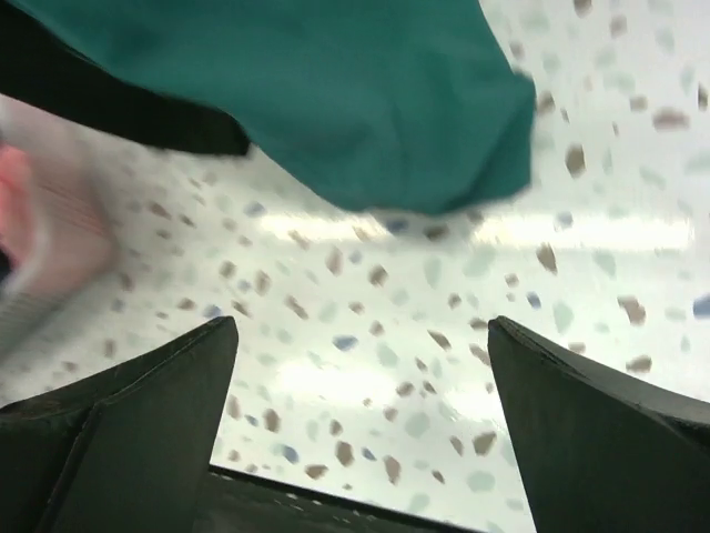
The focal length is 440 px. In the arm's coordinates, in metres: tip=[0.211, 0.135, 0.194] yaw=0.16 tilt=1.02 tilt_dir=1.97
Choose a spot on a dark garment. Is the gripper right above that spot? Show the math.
Dark garment: pixel (42, 74)
Going straight down, the gripper lands at: (455, 320)
Gap right in the image: about -0.306 m
Gap up in the image: about 0.197 m
Image right, in the arm's axes = (cos(yaw), sin(yaw)) = (cos(0.16), sin(0.16)) = (0.987, 0.159)
Image up, in the arm's axes = (-sin(yaw), cos(yaw)) = (-0.159, 0.987)
Move = gap right * image right + gap up * image up = -0.306 * (0.987, 0.159) + 0.197 * (-0.159, 0.987) = (-0.333, 0.146) m
Goal = tip + move = (0.211, 0.135) + (-0.333, 0.146) = (-0.122, 0.281) m
Distance to move = sqrt((-0.333)^2 + 0.146^2) = 0.364 m
Lined up (within 0.02 m)? 0.364 >= 0.02, so no
